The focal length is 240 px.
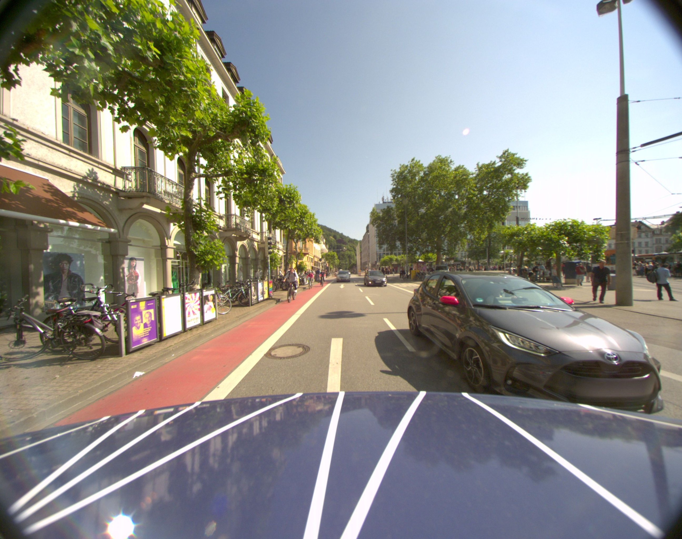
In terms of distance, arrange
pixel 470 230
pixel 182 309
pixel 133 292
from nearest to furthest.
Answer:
pixel 182 309 → pixel 133 292 → pixel 470 230

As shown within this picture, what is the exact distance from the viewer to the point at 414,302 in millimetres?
5506

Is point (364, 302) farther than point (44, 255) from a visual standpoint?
Yes

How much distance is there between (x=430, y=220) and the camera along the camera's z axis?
97.0 feet

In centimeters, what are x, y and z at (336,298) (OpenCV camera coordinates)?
(-32, 153, 1378)

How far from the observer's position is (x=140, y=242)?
11.1 meters

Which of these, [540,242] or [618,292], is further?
[540,242]

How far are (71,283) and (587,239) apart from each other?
26.5 m

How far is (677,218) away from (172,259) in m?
82.8

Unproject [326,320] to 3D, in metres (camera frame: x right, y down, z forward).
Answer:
(-0.52, 1.59, 7.94)

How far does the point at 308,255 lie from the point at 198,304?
171 feet

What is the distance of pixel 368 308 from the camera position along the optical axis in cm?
1076

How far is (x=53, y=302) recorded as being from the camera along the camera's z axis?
24.7ft

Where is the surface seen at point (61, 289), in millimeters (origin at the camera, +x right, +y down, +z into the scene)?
(-9104, 552, 7761)

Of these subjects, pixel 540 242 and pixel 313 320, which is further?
pixel 540 242

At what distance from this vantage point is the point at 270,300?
12.8m

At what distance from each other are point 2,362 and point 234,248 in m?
14.7

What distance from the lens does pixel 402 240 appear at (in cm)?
4082

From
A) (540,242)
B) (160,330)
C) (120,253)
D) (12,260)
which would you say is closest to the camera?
(160,330)

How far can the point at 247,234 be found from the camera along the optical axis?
18226 mm

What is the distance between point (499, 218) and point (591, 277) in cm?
2688

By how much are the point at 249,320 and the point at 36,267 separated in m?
5.73

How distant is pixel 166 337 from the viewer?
525 cm
